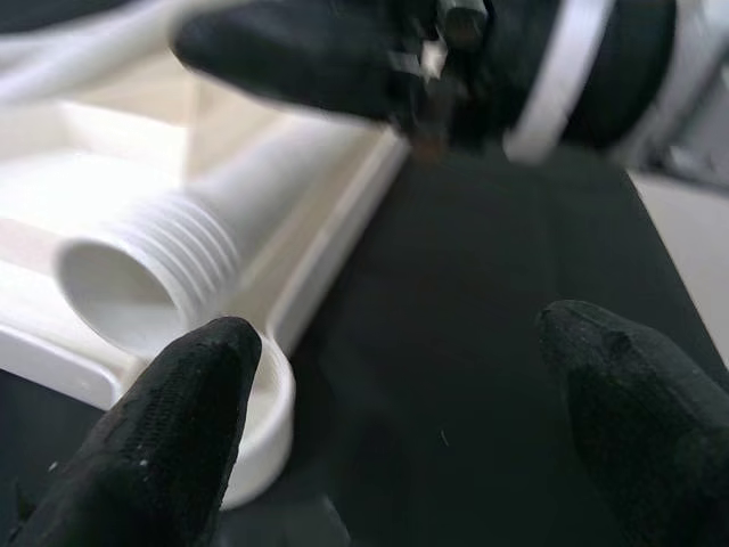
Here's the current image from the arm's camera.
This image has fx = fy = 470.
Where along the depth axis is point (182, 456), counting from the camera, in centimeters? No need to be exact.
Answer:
Roughly 6 centimeters
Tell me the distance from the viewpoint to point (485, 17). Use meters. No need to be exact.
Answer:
Roughly 0.10 meters
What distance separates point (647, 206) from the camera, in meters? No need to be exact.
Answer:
Roughly 0.32 meters
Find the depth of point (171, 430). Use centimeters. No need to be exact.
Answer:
Roughly 6 centimeters
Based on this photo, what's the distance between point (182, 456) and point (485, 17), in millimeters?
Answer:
Roughly 106 millimeters
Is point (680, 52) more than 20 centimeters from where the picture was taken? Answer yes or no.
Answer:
No
